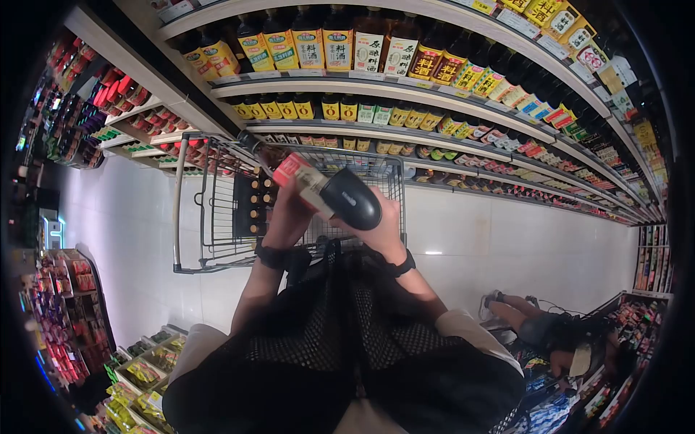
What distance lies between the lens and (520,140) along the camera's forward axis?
686 millimetres

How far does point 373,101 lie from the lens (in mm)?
669

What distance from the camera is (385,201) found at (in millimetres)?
363

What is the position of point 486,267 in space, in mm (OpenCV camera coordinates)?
(1259, 490, 1664)

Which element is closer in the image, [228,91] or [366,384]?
[366,384]

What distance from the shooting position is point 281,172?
372 millimetres

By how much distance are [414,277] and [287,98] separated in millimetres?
655

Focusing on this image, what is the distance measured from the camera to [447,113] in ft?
2.22

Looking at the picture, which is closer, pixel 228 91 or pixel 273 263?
pixel 273 263

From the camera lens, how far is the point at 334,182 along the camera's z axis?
1.112 ft

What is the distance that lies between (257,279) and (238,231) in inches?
21.08

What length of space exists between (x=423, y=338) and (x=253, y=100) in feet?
2.67

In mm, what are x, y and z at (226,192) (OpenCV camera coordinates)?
(-475, -81, 800)

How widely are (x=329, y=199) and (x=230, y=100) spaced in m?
0.63

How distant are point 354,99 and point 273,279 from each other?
23.25 inches

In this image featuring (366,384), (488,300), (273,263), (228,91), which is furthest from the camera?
(488,300)

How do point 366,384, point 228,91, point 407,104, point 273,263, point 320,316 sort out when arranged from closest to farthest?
point 366,384 → point 320,316 → point 273,263 → point 228,91 → point 407,104

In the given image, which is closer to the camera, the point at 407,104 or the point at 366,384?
the point at 366,384

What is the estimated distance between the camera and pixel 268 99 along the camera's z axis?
0.66 meters

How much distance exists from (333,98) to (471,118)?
0.49 m

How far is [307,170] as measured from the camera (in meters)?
0.38

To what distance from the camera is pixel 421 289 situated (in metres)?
0.41

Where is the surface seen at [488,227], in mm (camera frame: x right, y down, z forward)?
(1235, 128, 1640)
